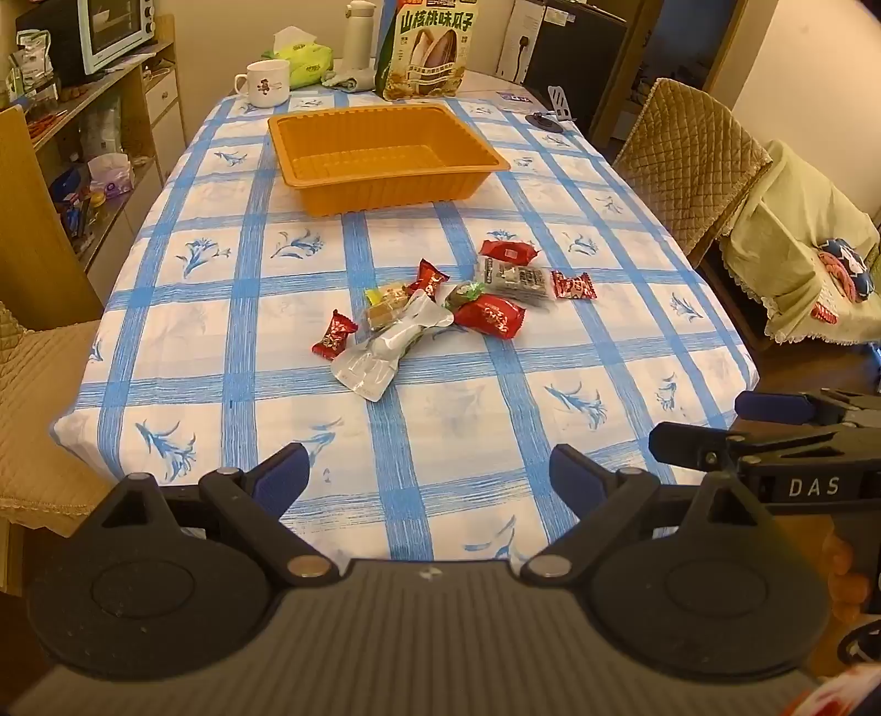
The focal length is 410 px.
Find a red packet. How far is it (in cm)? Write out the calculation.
Position in the image: (341, 326)
Edges: (323, 357), (347, 318)
Size in pixels = sqrt((347 - 323)^2 + (357 - 318)^2) = 46 px
Actual size: about 3.9 cm
Depth = focal length * actual size / size in pixels = 410 * 3.9 / 46 = 34.8 cm
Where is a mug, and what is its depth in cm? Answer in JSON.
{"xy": [267, 78], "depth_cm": 59.1}
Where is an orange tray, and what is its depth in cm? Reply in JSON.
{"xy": [356, 157], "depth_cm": 55.3}
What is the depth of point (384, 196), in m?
0.462
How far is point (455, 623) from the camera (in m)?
0.047
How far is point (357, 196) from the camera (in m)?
0.444
